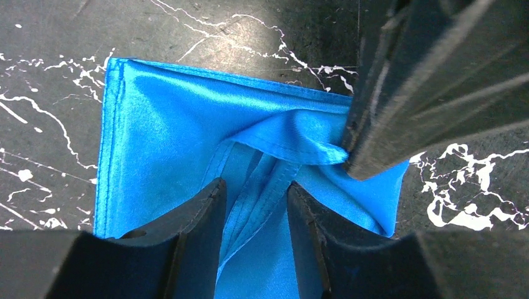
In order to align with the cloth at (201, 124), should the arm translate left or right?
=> left
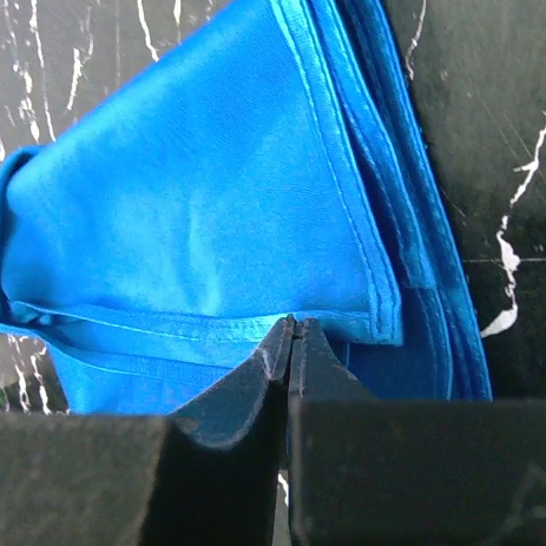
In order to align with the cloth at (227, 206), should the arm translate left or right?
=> left
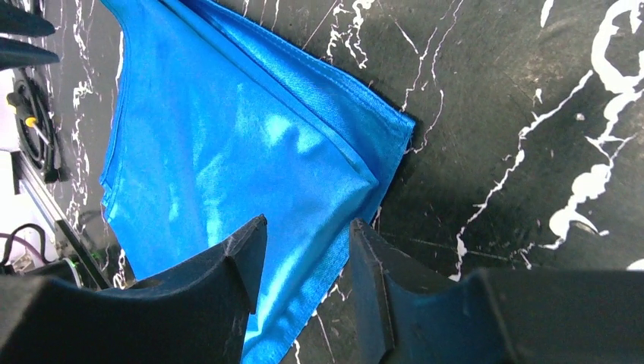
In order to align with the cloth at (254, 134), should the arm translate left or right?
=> left
